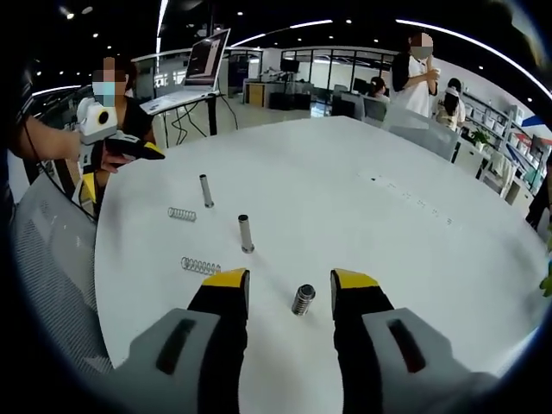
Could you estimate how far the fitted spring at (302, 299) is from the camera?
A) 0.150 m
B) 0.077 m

A)

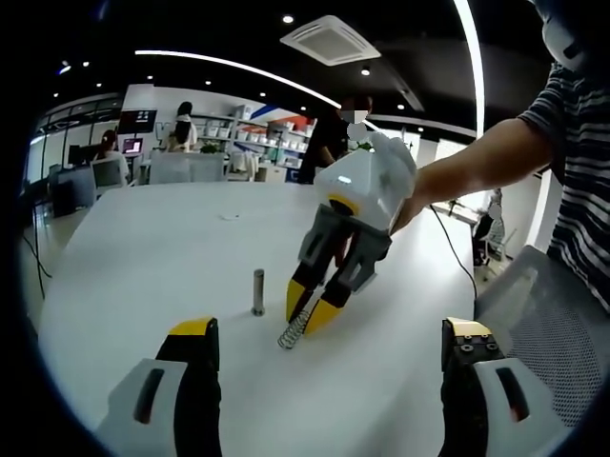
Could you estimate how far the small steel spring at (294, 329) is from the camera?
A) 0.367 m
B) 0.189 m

B)

